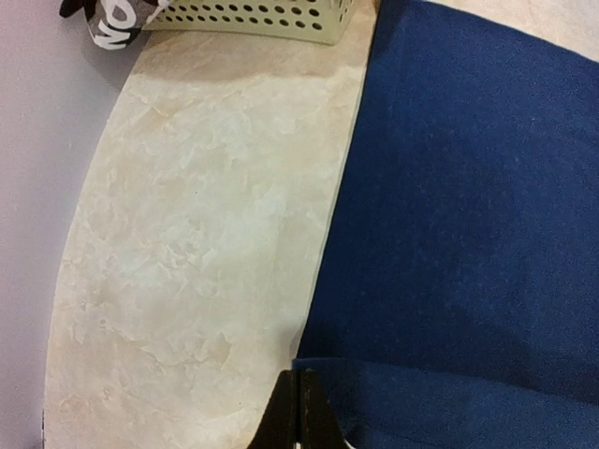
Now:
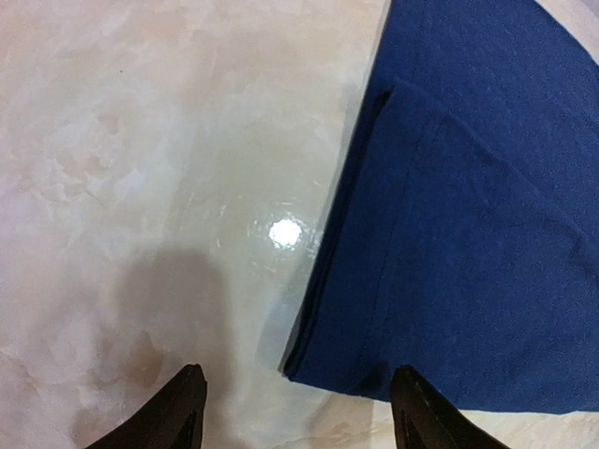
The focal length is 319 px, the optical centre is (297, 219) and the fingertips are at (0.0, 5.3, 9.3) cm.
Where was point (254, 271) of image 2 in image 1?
[277, 298]
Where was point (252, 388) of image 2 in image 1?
[275, 361]
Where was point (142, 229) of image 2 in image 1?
[218, 280]
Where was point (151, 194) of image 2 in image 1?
[221, 261]
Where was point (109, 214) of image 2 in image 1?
[200, 273]
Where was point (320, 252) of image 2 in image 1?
[314, 285]
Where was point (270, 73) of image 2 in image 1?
[277, 182]
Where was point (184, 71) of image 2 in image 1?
[231, 189]
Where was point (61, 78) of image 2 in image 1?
[162, 198]
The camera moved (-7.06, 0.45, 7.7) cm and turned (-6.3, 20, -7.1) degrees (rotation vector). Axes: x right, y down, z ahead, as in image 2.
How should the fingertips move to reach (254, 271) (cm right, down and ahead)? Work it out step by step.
Match in image 1: (277, 298)
Lens distortion: small
Corrected for the turn = (277, 298) rotated by (6.3, -20, 7.1) degrees = (151, 256)
Parallax in x = 151 - 254 = -103 px
Pixels from centre = 151 - 297 = -146 px
Depth = (focal length × move right - pixels from centre × move ahead) / parallax = (319 × (-7.06) - (-146) × 7.7) / (-103) = (-2252.14 - (-1124.2)) / (-103) = -1127.94 / (-103) = 11.0 cm
Right of the camera = (x - centre x) × depth / focal length = (254 - 297) × 11.0 / 319 = -1.5 cm
Down from the camera = (y - centre y) × depth / focal length = (271 - 219) × 11.0 / 319 = 1.8 cm
From the fingertips = (right, down, depth) - fingertips = (-1.5, 1.8, 11.0) - (0.0, 5.3, 9.3) = (-1.5, -3.5, 1.7) cm
Would the fingertips close on that exact spot? no
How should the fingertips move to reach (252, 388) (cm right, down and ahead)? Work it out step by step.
Match in image 1: (275, 361)
Lens distortion: noticeable, but triangulation still works here
Corrected for the turn = (275, 361) rotated by (6.3, -20, 7.1) degrees = (142, 321)
Parallax in x = 142 - 252 = -110 px
Pixels from centre = 142 - 297 = -155 px
Depth = (focal length × move right - pixels from centre × move ahead) / parallax = (319 × (-7.06) - (-155) × 7.7) / (-110) = (-2252.14 - (-1193.5)) / (-110) = -1058.64 / (-110) = 9.6 cm
Right of the camera ≈ -1.5 cm
Down from the camera ≈ 5.7 cm
From the fingertips = (right, down, depth) - fingertips = (-1.5, 5.7, 9.6) - (0.0, 5.3, 9.3) = (-1.5, 0.4, 0.3) cm
Would the fingertips close on that exact spot? yes
